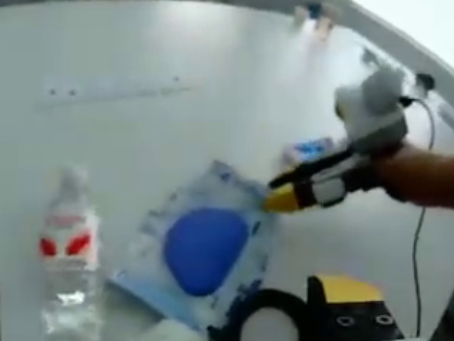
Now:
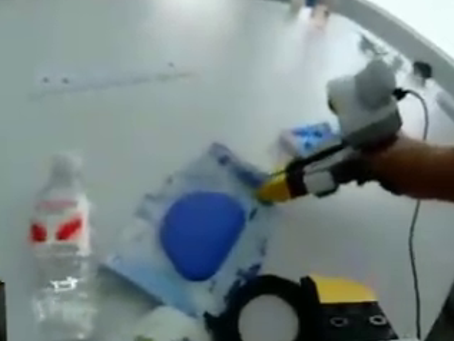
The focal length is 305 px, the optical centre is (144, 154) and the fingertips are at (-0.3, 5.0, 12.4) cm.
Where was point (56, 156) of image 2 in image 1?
[64, 168]
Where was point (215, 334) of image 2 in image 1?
out of view
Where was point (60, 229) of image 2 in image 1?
[70, 244]
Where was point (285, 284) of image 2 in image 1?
[286, 297]
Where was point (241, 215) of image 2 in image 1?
[244, 230]
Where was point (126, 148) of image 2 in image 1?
[132, 163]
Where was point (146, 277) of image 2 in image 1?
[149, 292]
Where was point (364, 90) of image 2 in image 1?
[371, 97]
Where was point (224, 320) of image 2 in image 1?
[226, 333]
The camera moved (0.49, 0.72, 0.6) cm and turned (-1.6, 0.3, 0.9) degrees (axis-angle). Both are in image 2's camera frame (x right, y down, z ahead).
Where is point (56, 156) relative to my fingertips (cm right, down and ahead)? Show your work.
Match in image 1: (64, 168)
Lens distortion: small
Without the rotation = (64, 168) rotated by (1.6, -0.3, -0.9) degrees = (63, 161)
Parallax in x = 63 - 56 = 7 px, too small to triangulate
Estimated depth ≈ 29.8 cm
Right of the camera ≈ -8.9 cm
Down from the camera ≈ 0.3 cm
Offset = (right, down, depth) - fingertips = (-8.9, 0.3, 29.8) - (-0.3, 5.0, 12.4) = (-8.6, -4.7, 17.4) cm
Between the fingers? no
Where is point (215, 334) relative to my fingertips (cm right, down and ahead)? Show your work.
Match in image 1: out of view, so can't triangulate
Estimated depth ≈ 21.6 cm
Right of the camera ≈ 5.9 cm
Down from the camera ≈ 15.0 cm
Offset = (right, down, depth) - fingertips = (5.9, 15.0, 21.6) - (-0.3, 5.0, 12.4) = (6.2, 10.0, 9.2) cm
Between the fingers? no
